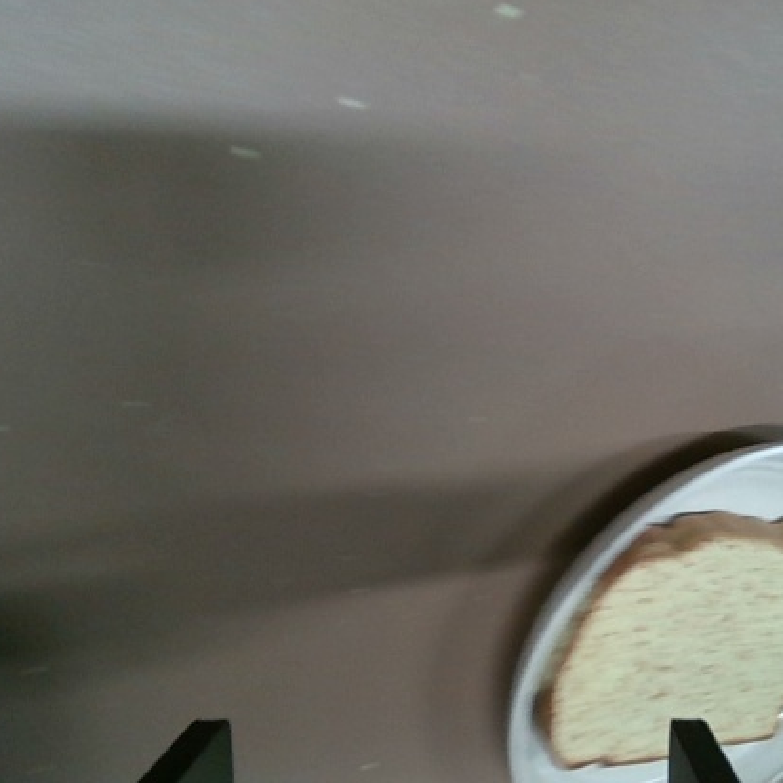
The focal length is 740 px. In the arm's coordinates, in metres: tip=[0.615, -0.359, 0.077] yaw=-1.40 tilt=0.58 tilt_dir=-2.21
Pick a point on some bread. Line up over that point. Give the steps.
Bread: at (703, 641)
Where the gripper would land: (352, 536)
Offset right in the image ≈ 0.129 m
Offset up in the image ≈ -0.076 m
Image right, in the arm's axes = (cos(yaw), sin(yaw)) = (cos(-1.40), sin(-1.40)) = (0.170, -0.985)
Image up, in the arm's axes = (-sin(yaw), cos(yaw)) = (0.985, 0.170)
Move = offset right * image right + offset up * image up = 0.129 * (0.170, -0.985) + (-0.076) * (0.985, 0.170) = (-0.053, -0.140) m
Target = tip + move = (0.615, -0.359) + (-0.053, -0.140) = (0.562, -0.499) m
Length of the move = sqrt((-0.053)^2 + (-0.140)^2) = 0.150 m
Already lined up (within 0.02 m)? 0.150 >= 0.02, so no
